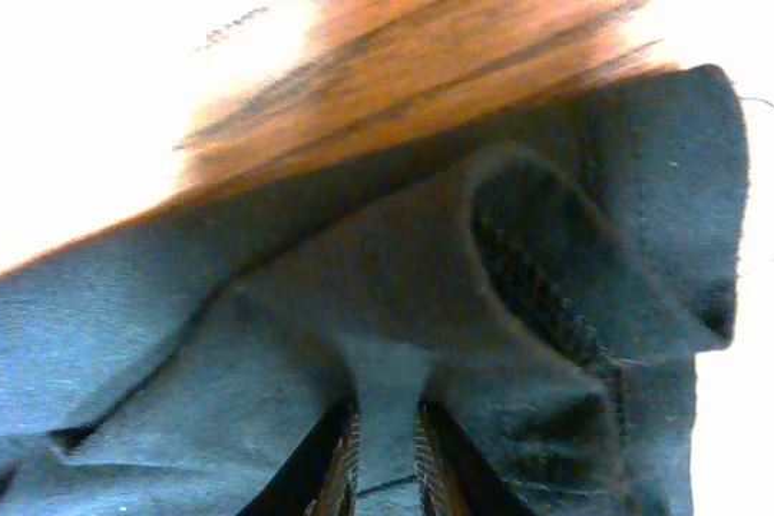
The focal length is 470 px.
fingertip-to-black fabric located at 139,379 displacement	Left by 2.0 in, then up by 0.3 in, then forward by 0.2 in.
